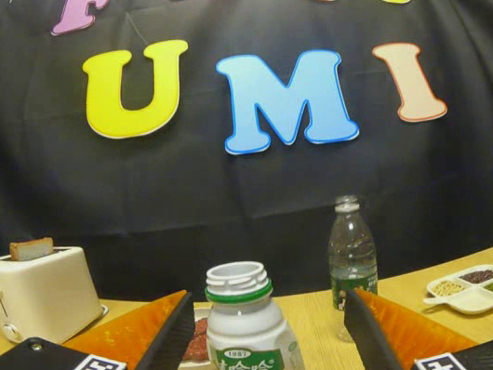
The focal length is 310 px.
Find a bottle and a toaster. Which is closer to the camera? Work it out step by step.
Bottle: pixel (352, 241), depth ≈ 34.4 cm
Toaster: pixel (41, 295), depth ≈ 29.7 cm
Depths: 29.7 < 34.4
Answer: toaster
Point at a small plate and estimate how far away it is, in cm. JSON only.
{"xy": [190, 366], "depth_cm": 27.2}
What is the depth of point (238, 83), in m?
0.768
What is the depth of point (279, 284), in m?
0.708
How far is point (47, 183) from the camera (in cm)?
65.8
